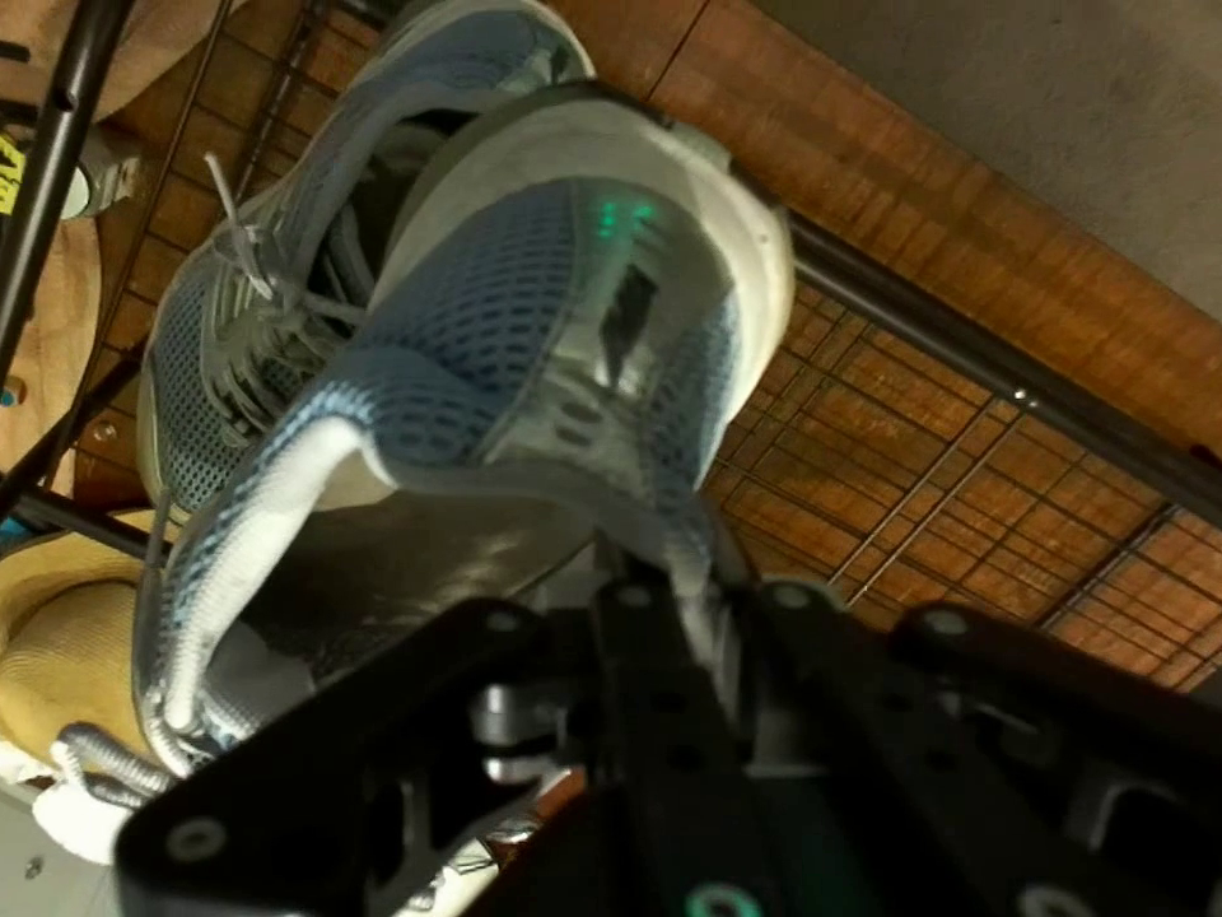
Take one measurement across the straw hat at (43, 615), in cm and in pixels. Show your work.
Physical size ≈ 18.1 cm
Endpoints: (39, 539), (50, 742)
Size in the image = √((50 - 39)² + (742 - 539)²) = 203 px
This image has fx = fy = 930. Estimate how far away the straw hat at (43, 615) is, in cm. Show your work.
Depth = focal length · physical size / size in the image = 930 · 18.1 / 203 = 82.9 cm
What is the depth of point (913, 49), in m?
1.34
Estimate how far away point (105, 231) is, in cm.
71.9
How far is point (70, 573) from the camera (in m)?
0.83
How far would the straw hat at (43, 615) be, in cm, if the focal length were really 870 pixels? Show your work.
Depth = focal length · physical size / size in the image = 870 · 18.1 / 203 = 77.6 cm
